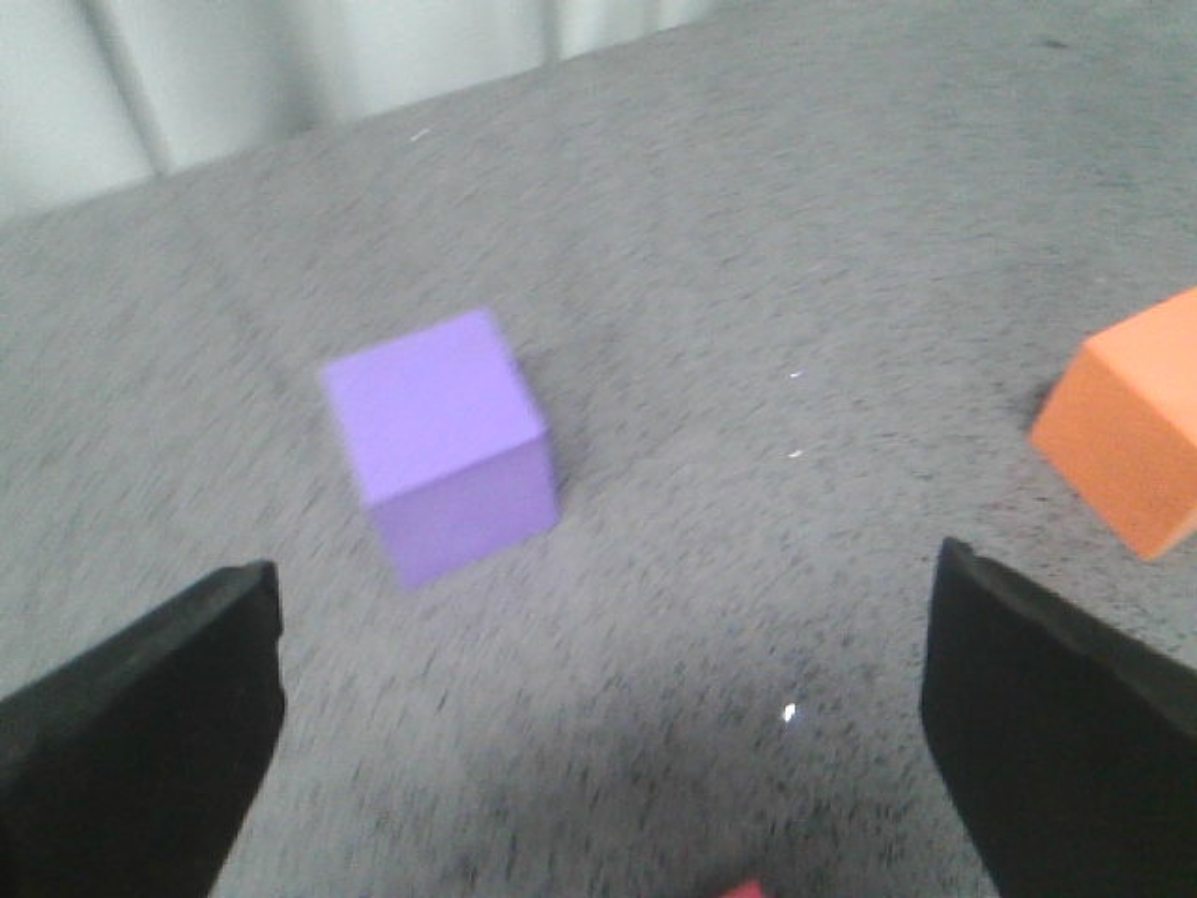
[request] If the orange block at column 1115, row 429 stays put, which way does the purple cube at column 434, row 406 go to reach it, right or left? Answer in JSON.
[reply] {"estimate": "right"}
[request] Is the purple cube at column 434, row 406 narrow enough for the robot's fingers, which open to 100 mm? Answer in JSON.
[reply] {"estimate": true}
